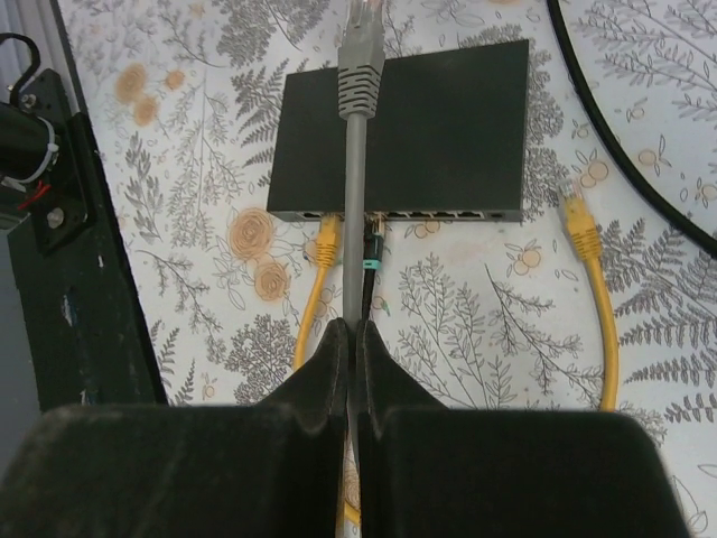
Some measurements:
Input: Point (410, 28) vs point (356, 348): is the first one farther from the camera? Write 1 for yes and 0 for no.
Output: 1
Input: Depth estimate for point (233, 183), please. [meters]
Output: Around 0.338 metres.
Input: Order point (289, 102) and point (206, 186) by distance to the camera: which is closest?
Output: Point (289, 102).
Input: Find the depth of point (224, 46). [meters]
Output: Around 0.368 metres.
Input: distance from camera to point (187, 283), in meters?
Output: Around 0.338 metres.
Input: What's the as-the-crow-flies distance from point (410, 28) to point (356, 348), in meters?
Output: Around 0.268 metres.
